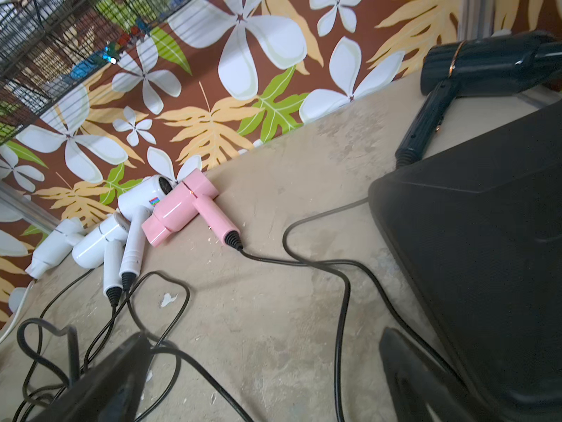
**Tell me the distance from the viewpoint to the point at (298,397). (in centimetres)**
21.9 centimetres

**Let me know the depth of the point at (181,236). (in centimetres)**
45.5 centimetres

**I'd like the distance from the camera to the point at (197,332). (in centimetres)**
30.5 centimetres

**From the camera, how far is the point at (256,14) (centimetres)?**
44.0 centimetres

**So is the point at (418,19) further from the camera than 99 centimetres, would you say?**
no

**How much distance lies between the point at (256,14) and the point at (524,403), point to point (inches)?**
22.0 inches

